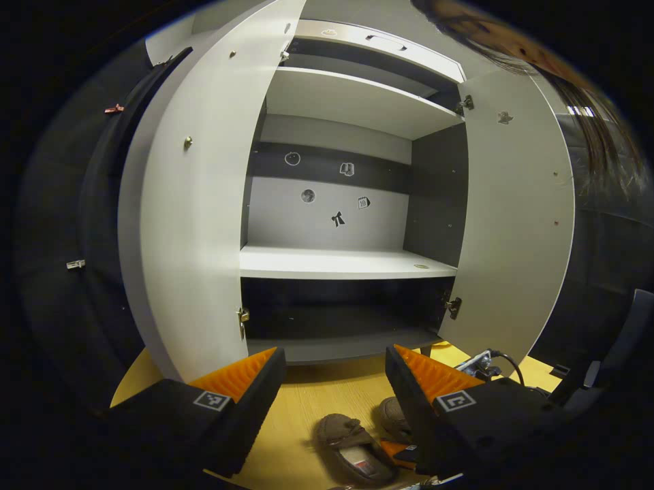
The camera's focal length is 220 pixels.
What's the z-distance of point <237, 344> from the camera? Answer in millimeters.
265 mm
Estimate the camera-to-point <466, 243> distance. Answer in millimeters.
411 mm
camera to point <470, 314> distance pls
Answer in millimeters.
366 mm
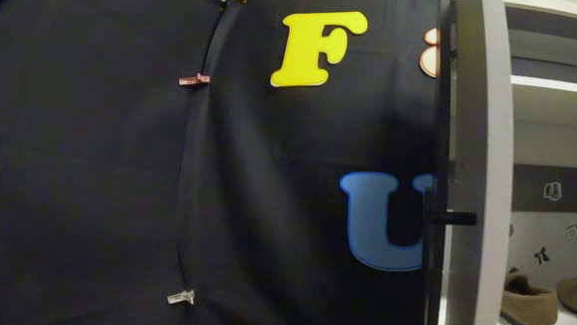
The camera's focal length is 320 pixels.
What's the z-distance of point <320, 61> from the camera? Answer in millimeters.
984 mm
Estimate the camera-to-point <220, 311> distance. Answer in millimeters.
920 mm
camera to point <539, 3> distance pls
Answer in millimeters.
354 mm
